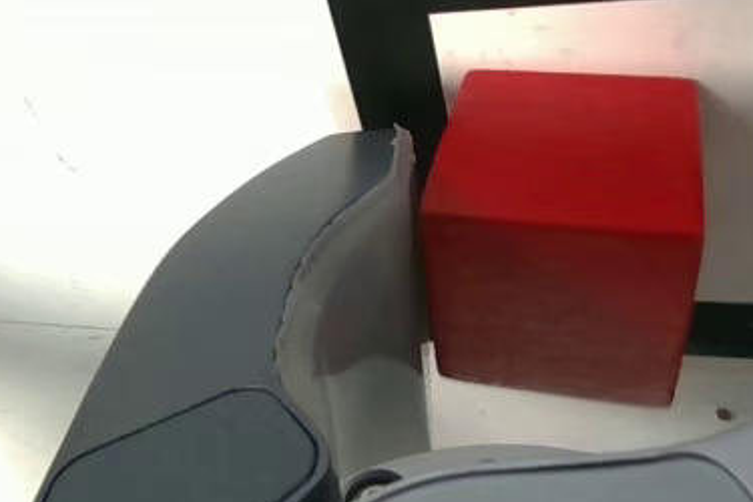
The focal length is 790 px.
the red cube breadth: 4 cm
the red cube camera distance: 11 cm
